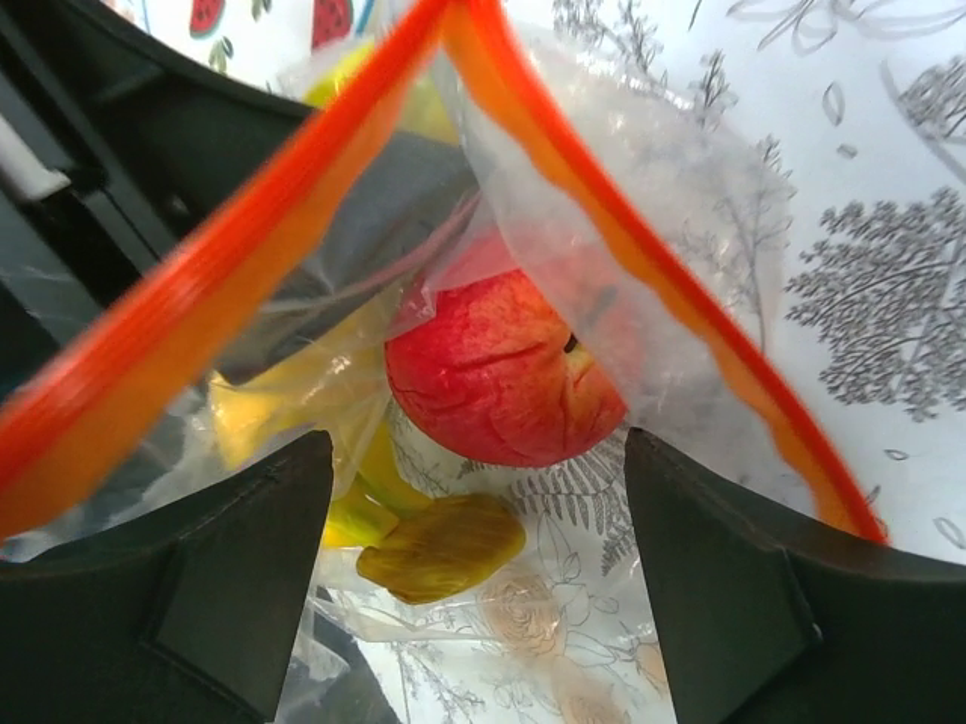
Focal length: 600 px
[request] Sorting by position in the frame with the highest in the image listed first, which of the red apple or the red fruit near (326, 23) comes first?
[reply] the red fruit
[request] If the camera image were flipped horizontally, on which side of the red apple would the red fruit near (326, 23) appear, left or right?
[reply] right
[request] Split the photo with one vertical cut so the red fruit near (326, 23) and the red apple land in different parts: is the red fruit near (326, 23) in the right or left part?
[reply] left
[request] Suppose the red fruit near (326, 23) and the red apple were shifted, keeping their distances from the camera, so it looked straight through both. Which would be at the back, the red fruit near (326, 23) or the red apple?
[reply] the red fruit
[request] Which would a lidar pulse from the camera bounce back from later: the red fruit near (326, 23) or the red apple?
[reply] the red fruit
